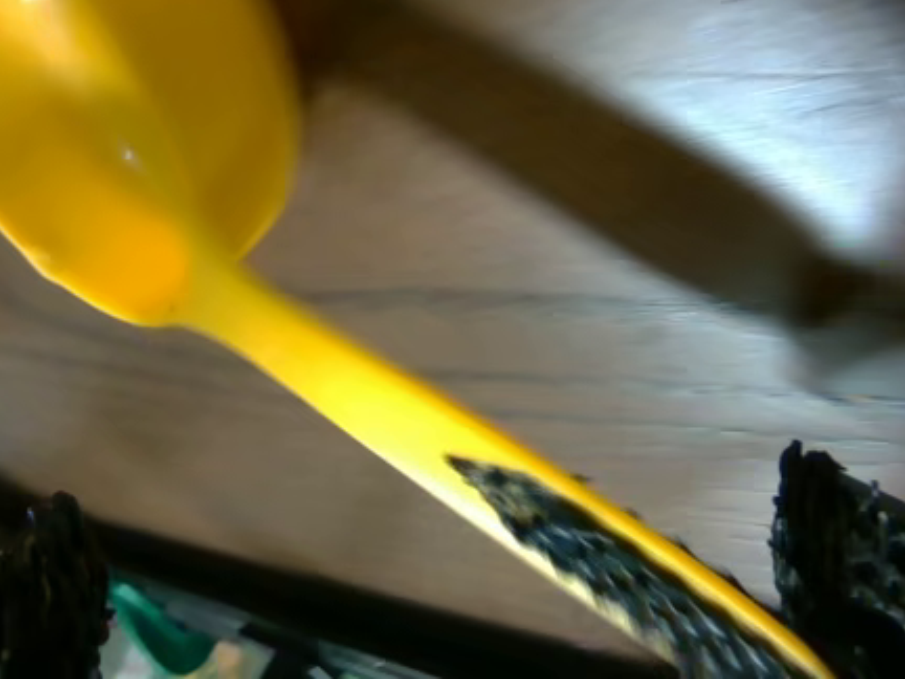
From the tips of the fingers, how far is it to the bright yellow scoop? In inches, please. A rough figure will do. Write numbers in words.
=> three inches
